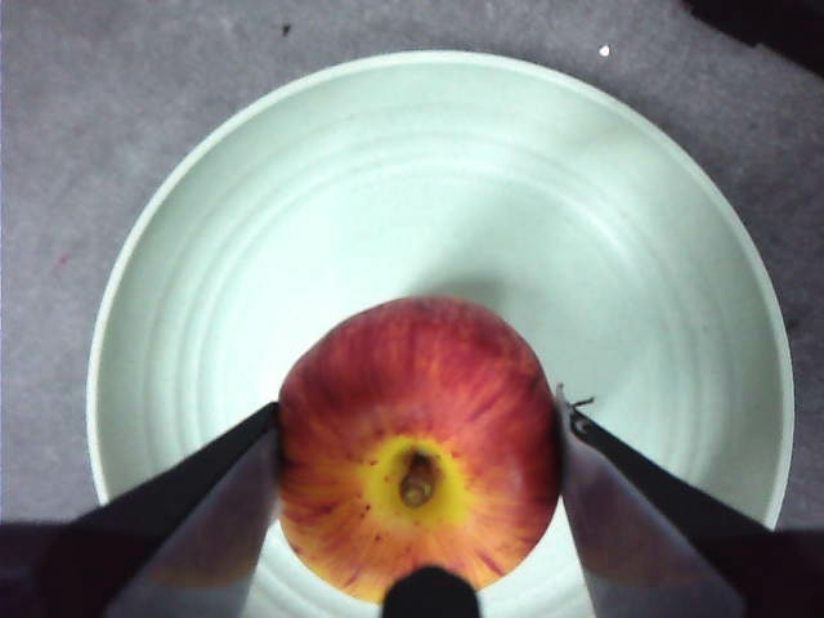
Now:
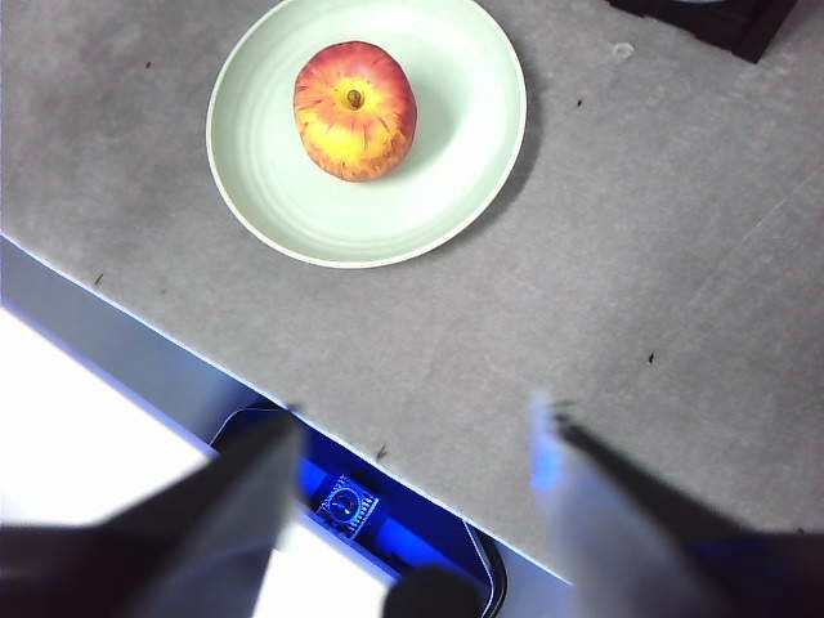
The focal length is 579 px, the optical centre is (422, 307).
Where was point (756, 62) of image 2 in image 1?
out of view
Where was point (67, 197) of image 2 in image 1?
out of view
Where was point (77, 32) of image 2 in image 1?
out of view
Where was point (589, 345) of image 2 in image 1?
out of view
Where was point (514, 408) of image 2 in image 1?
out of view
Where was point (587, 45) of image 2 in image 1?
out of view
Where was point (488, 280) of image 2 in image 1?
out of view
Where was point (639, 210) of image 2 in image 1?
out of view
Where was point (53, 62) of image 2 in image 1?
out of view
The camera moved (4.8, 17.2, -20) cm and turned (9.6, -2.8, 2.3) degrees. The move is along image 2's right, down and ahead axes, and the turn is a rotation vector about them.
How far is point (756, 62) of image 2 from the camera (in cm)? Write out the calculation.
Match in image 1: out of view, so can't triangulate
Estimated depth ~ 36.1 cm
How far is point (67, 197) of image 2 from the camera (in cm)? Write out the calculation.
Match in image 1: out of view, so can't triangulate
Estimated depth ~ 39.9 cm
